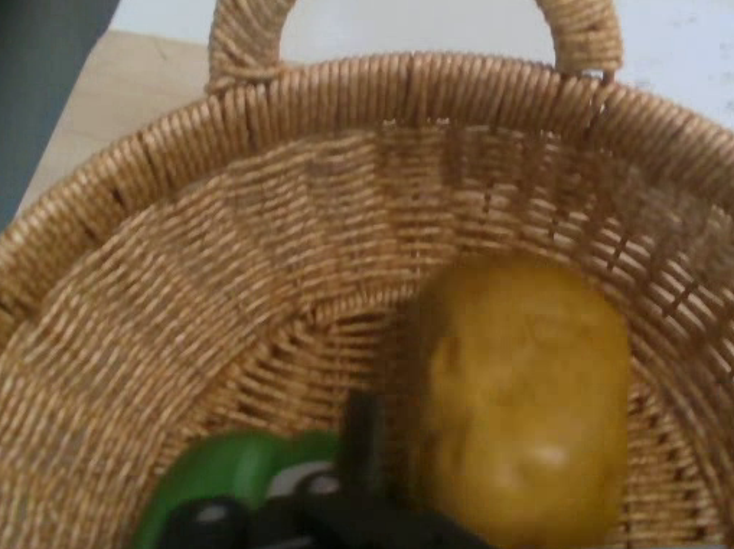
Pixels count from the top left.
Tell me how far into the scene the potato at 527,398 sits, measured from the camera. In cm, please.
About 20.3 cm.

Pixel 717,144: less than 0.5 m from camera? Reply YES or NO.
YES

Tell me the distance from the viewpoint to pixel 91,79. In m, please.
The camera is 0.331 m from pixel 91,79.

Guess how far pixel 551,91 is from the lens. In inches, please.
About 9.1 in.

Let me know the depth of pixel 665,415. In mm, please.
About 263 mm.

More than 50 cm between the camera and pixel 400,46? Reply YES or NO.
NO

